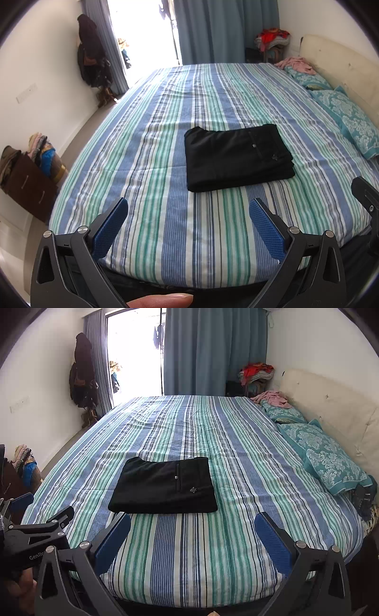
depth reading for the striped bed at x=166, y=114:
67.8 centimetres
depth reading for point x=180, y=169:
42.8 centimetres
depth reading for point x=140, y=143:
55.0 centimetres
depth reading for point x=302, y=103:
65.2 centimetres
